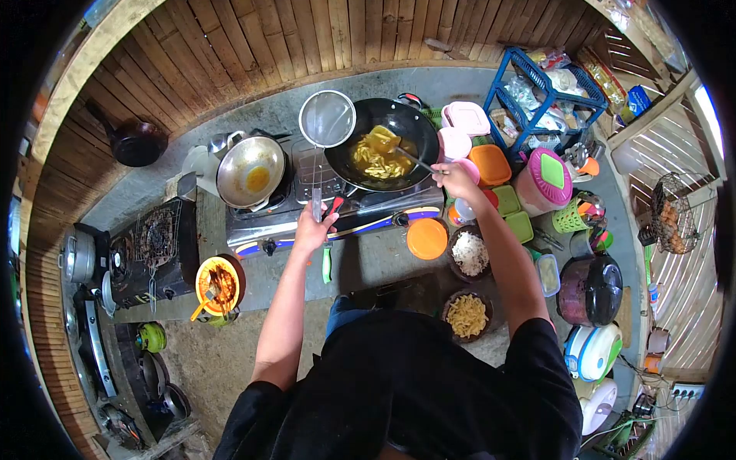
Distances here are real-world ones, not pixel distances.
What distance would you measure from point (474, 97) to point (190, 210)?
1.267 meters

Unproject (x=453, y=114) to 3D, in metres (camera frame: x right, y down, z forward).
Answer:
(0.320, -0.441, 0.782)

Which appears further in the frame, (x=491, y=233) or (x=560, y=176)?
(x=560, y=176)

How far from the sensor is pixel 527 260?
0.339 m

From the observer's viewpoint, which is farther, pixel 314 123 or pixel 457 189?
pixel 314 123

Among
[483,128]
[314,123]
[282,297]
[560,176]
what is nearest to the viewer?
[282,297]

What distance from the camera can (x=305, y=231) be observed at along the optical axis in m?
0.465

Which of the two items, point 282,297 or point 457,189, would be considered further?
point 457,189

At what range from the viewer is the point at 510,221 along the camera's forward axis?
0.718 meters

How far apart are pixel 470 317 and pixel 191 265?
0.999m

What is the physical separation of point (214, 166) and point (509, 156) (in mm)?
1094

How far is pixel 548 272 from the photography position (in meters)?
0.723

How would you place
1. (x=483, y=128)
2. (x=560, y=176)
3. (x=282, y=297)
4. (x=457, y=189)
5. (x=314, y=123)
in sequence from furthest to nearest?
1. (x=483, y=128)
2. (x=560, y=176)
3. (x=314, y=123)
4. (x=457, y=189)
5. (x=282, y=297)

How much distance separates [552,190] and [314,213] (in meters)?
0.743

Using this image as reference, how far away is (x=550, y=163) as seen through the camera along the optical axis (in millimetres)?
606

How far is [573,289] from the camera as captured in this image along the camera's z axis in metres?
0.591

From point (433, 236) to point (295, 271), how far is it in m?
0.435

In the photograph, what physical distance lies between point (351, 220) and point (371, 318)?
0.959 feet

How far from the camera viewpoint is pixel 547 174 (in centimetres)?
60.5

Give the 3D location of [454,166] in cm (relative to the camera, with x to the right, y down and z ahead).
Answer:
(18.6, -13.8, 47.7)

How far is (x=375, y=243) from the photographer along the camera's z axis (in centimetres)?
77.4

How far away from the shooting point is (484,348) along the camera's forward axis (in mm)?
682

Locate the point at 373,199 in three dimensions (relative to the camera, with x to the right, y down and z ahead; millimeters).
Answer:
(16, -89, 686)
